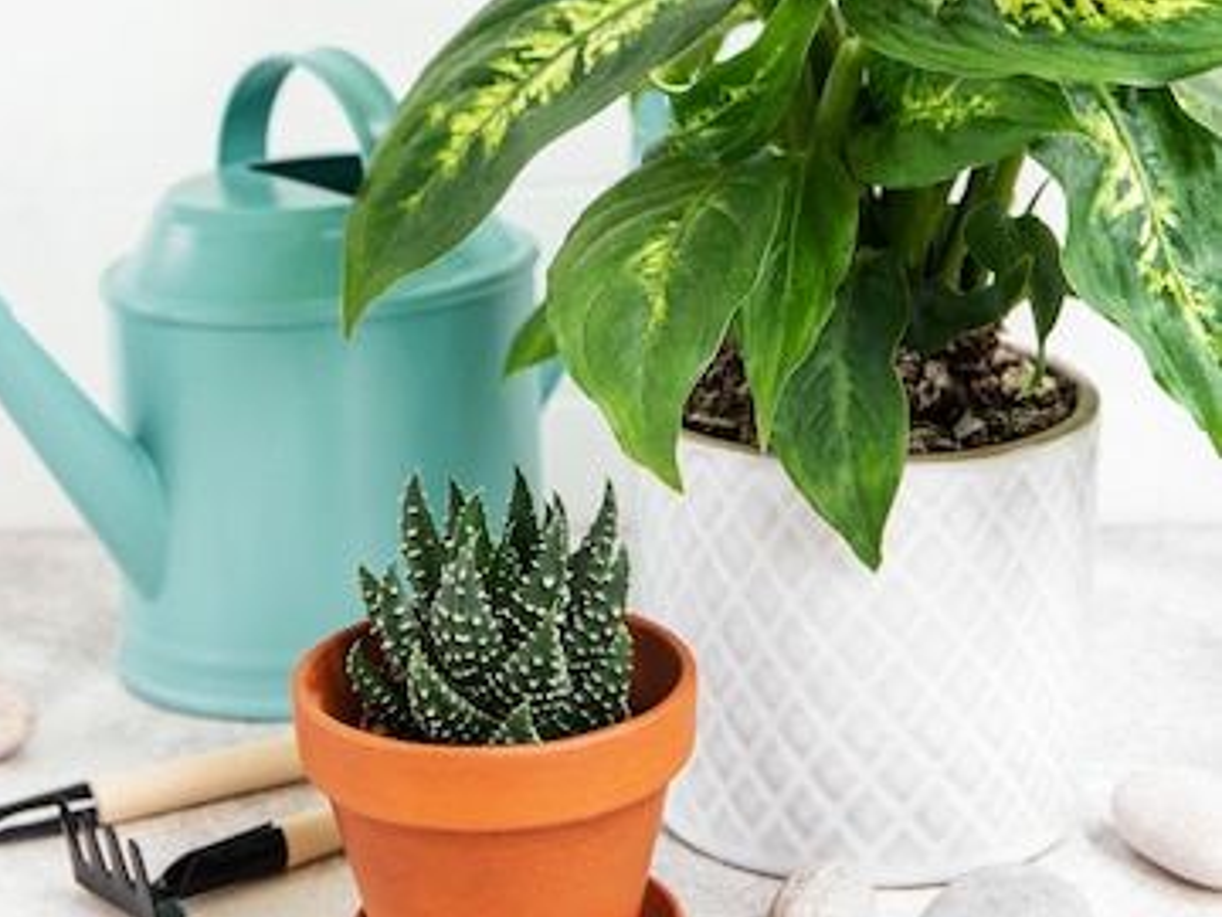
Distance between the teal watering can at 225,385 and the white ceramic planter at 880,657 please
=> 25.4 centimetres
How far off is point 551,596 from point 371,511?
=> 22.8 centimetres
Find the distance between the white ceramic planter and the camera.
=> 110.6 centimetres
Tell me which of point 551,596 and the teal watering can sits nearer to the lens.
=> Point 551,596
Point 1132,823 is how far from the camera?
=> 114.1 centimetres
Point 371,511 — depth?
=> 126.2 centimetres
